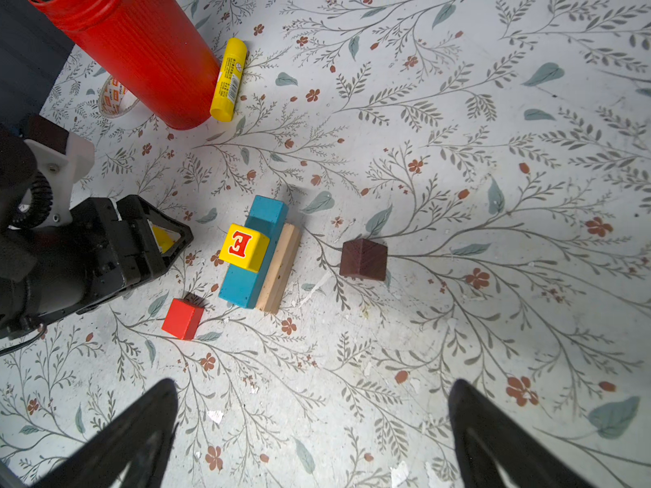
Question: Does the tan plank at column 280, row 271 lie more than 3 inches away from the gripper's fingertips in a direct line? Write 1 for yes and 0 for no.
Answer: 1

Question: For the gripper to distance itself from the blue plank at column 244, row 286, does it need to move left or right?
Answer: Right.

